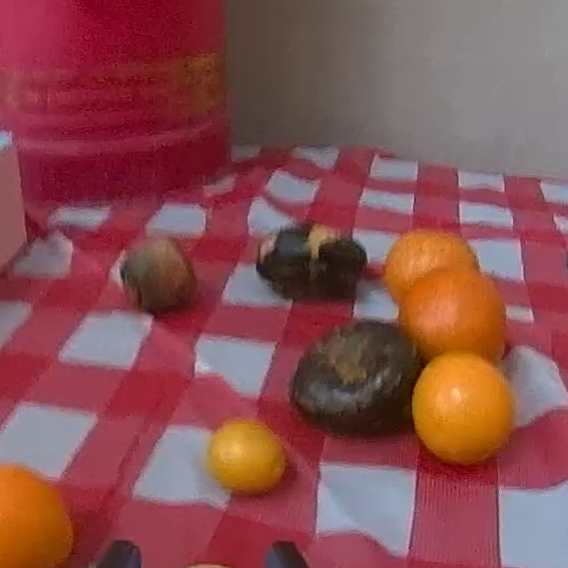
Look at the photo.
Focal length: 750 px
Does the small yellow fruit @ (241, 455) fit in 1 centimeter of space side to side?
Answer:
no
Report the depth value at the small yellow fruit @ (241, 455).
Answer:
20.6 centimeters
